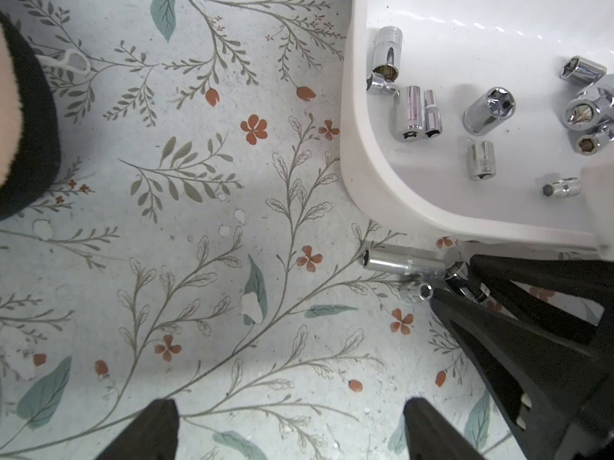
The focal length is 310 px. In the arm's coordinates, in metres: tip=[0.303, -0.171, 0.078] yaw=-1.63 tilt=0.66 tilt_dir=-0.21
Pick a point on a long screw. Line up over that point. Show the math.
Long screw: pixel (401, 264)
Spot straight below the gripper: (282, 365)
Error right in the image ~ 0.067 m
Error up in the image ~ 0.050 m
Image right, in the arm's axes = (cos(yaw), sin(yaw)) = (cos(-1.63), sin(-1.63)) = (-0.059, -0.998)
Image up, in the arm's axes = (-sin(yaw), cos(yaw)) = (0.998, -0.059)
Move = error right * image right + error up * image up = 0.067 * (-0.059, -0.998) + 0.050 * (0.998, -0.059) = (0.046, -0.070) m
New position = tip + move = (0.303, -0.171) + (0.046, -0.070) = (0.349, -0.241) m
Length of the move = sqrt(0.046**2 + (-0.070)**2) = 0.084 m
Lined up already (within 0.02 m)? 0.084 >= 0.02, so no
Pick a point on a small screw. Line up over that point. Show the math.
Small screw: pixel (420, 292)
Spot straight below the gripper: (282, 365)
Error right in the image ~ 0.078 m
Error up in the image ~ 0.036 m
Image right, in the arm's axes = (cos(yaw), sin(yaw)) = (cos(-1.63), sin(-1.63)) = (-0.059, -0.998)
Image up, in the arm's axes = (-sin(yaw), cos(yaw)) = (0.998, -0.059)
Move = error right * image right + error up * image up = 0.078 * (-0.059, -0.998) + 0.036 * (0.998, -0.059) = (0.031, -0.080) m
New position = tip + move = (0.303, -0.171) + (0.031, -0.080) = (0.334, -0.251) m
Length of the move = sqrt(0.031**2 + (-0.080)**2) = 0.086 m
Lined up already (within 0.02 m)? 0.086 >= 0.02, so no
